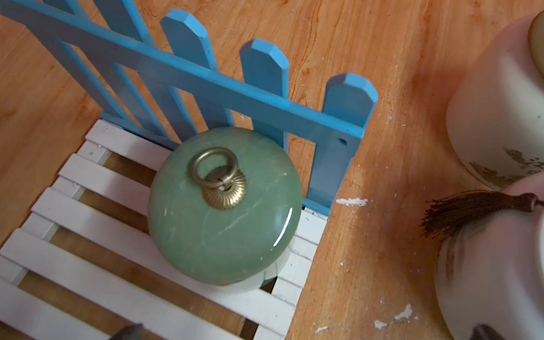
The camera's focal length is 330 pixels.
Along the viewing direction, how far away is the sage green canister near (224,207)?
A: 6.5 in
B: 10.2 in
A
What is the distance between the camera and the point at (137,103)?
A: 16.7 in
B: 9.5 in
B
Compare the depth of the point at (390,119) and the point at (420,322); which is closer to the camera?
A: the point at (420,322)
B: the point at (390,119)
A
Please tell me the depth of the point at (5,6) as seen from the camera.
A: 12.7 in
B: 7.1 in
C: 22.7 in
B
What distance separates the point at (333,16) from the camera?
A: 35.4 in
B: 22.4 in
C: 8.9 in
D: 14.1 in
D
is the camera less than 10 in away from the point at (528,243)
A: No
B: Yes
B
